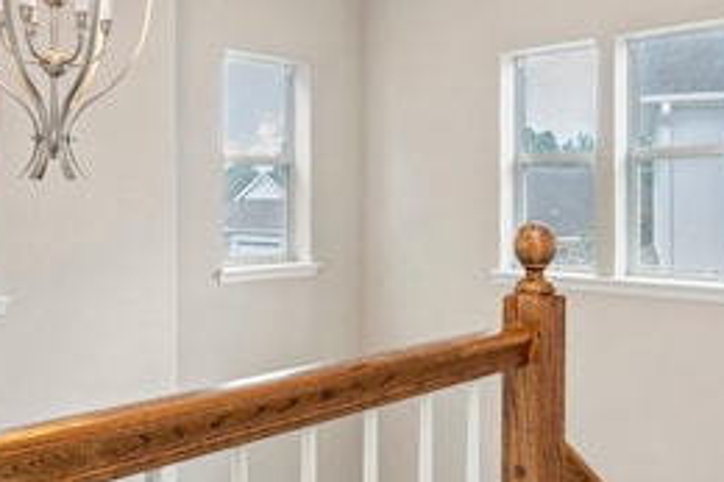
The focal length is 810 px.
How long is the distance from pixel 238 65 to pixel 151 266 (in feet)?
3.74

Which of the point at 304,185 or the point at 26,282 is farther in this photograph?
the point at 304,185

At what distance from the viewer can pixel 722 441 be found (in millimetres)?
3032

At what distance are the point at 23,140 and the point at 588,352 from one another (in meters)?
2.37

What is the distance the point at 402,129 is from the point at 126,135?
4.88 feet

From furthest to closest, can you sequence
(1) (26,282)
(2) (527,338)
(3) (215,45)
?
(3) (215,45), (1) (26,282), (2) (527,338)

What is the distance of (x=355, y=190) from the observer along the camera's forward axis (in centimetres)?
445

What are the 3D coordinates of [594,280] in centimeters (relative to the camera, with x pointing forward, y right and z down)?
(344, 102, 17)

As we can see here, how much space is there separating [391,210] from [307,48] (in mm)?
940

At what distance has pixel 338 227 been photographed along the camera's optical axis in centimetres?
439

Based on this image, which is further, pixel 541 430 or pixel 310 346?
pixel 310 346

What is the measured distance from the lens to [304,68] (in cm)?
421

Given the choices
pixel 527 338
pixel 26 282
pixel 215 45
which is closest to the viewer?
pixel 527 338

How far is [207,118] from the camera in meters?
3.77

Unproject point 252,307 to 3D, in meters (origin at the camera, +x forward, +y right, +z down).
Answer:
(4.02, -0.51, 0.32)

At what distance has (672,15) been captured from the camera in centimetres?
314

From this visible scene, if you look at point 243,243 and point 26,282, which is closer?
point 26,282

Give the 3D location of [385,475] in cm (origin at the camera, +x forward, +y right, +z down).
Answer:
(436, 15, 123)

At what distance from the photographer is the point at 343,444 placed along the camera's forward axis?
173 inches

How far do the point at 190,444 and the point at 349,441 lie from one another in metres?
3.61

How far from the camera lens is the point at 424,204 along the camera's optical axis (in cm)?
416

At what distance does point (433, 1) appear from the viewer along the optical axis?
409cm

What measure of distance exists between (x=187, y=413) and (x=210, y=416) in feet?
0.09
